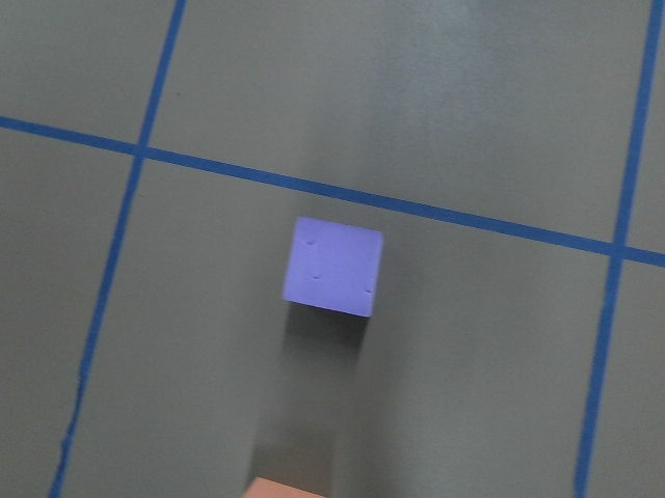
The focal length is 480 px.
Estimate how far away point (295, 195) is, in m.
0.409
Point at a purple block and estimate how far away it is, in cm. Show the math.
Position in the image: (336, 256)
Endpoints: (290, 258), (378, 275)
Size in pixels = sqrt((378 - 290)**2 + (275 - 258)**2) = 90 px
Actual size ~ 6.3 cm
Distance from the camera = focal length * actual size / size in pixels = 480 * 6.3 / 90 = 33.6 cm
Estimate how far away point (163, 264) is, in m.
0.414
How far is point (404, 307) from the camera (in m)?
0.389
